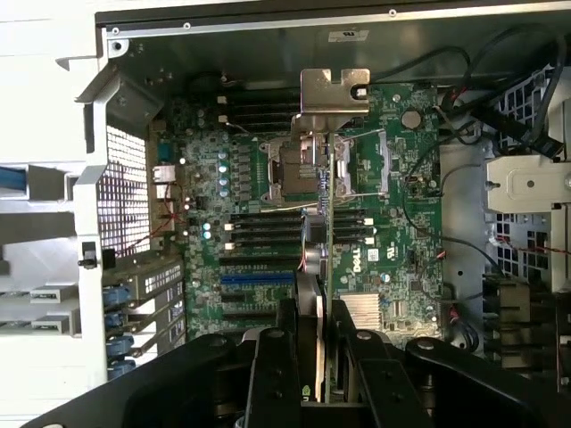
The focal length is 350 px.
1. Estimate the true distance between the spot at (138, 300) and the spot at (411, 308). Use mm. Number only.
276
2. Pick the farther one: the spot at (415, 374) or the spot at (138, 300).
spot at (138, 300)
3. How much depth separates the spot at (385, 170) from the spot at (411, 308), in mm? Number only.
59
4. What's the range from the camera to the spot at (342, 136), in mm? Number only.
376
